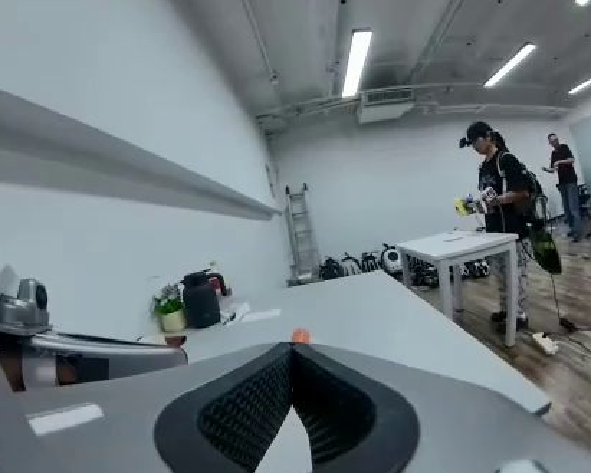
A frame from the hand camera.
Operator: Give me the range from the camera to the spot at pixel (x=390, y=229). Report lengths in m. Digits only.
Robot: 3.69
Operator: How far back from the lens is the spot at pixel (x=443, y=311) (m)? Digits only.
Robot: 1.04
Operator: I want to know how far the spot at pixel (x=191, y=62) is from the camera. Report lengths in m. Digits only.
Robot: 1.16
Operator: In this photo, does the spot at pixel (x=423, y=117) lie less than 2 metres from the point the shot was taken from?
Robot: No.
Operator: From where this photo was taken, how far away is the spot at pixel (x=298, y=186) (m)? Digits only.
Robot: 3.87
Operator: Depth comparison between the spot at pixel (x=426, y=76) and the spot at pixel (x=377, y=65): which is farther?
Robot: spot at pixel (x=426, y=76)
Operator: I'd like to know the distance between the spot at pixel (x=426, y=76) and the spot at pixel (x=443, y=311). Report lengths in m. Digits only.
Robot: 4.38
